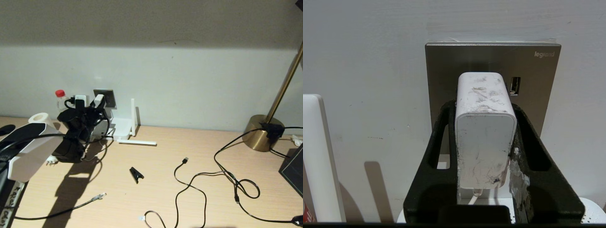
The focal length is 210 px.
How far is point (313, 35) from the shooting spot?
143mm

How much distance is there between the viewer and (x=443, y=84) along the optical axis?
5.73 inches

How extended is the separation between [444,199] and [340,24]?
13.3 cm

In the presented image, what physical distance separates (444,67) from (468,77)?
0.081ft

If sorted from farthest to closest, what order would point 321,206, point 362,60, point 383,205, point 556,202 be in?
point 383,205 > point 362,60 > point 321,206 > point 556,202

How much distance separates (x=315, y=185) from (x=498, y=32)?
0.468 ft

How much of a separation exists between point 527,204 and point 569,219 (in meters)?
0.014

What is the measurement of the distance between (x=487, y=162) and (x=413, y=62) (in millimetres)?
86

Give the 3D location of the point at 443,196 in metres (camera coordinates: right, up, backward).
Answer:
(-0.004, -0.029, -0.071)

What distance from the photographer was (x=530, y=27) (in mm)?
133

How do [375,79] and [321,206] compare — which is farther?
[375,79]

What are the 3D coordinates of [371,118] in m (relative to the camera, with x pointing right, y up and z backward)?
(-0.067, -0.004, -0.169)

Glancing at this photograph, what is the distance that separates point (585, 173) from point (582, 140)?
0.040 metres

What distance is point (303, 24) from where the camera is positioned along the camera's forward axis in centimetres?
14.2

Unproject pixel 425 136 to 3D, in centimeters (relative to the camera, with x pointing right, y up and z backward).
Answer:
(-2.4, -1.9, -17.4)

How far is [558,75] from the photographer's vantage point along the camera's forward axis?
0.481 ft

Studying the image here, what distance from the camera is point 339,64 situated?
150 millimetres

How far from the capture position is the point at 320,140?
11.0 centimetres

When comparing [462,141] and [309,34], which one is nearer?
[462,141]

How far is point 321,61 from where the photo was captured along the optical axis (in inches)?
5.90

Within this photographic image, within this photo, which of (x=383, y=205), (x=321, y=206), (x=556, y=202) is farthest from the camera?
(x=383, y=205)

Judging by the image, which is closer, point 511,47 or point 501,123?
point 501,123

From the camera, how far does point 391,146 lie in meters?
0.181
